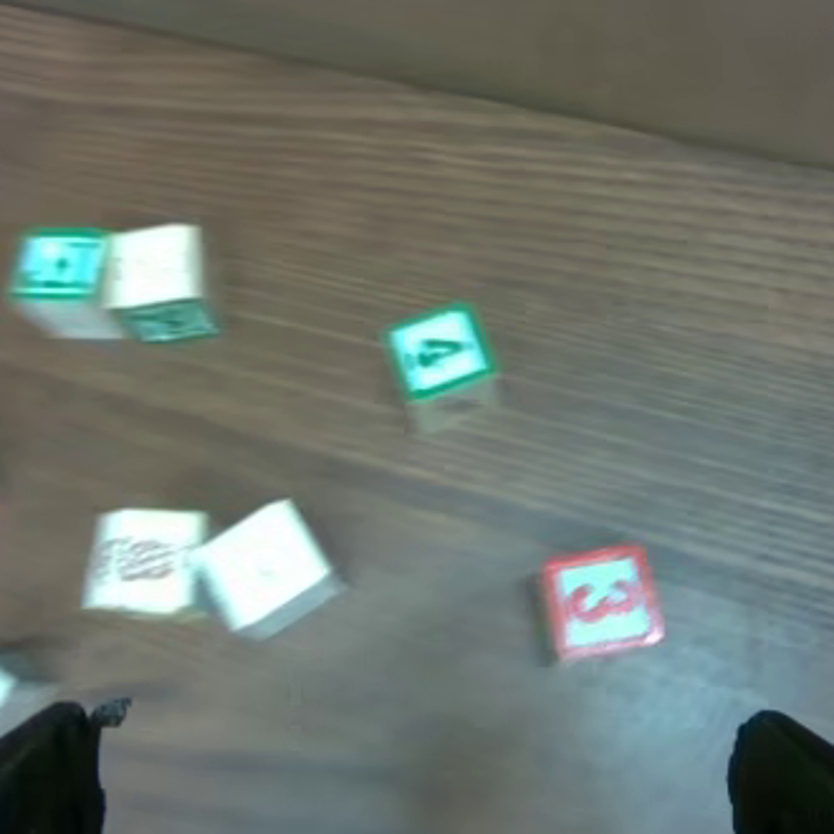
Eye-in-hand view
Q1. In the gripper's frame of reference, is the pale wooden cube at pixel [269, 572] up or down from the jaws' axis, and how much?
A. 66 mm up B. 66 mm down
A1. B

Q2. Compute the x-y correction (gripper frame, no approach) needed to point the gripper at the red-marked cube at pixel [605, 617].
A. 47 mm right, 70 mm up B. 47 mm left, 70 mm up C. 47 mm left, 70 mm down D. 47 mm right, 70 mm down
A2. D

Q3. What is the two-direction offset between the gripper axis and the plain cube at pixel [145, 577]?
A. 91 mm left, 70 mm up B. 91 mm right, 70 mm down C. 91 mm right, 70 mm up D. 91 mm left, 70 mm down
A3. D

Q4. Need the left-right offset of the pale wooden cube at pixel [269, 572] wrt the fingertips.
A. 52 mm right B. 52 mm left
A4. B

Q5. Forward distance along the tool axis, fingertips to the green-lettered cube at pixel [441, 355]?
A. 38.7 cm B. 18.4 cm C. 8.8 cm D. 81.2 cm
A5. B

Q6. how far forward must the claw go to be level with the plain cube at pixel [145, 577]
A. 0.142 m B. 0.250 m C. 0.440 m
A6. A

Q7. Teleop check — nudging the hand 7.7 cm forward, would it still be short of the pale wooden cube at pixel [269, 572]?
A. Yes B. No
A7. A

